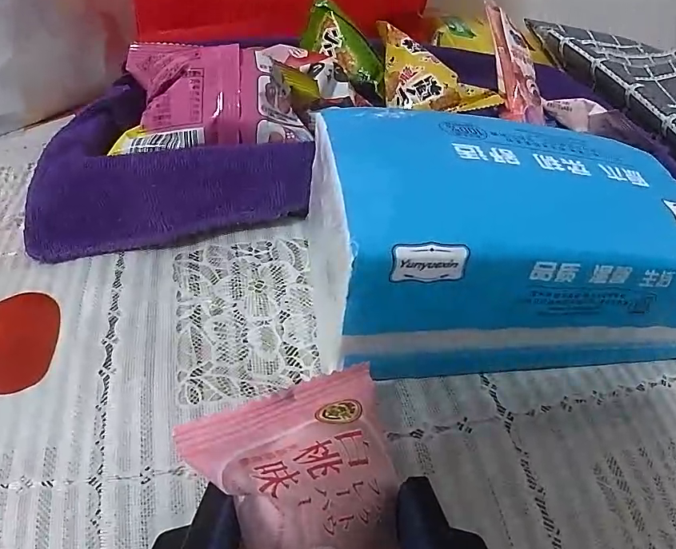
1. distance camera the surface at (543, 441)
about 13.7 centimeters
2. Estimate how far from the lens the pink peach-flavour packet seen at (316, 530) is.
about 9.2 centimeters
3. The surface at (521, 17) and the surface at (286, 74): which one is nearer to the camera?
the surface at (286, 74)
4. If you stretched a string from the pink peach-flavour packet seen at (316, 530) straight to the surface at (502, 302), how long would it be?
about 7.7 centimeters
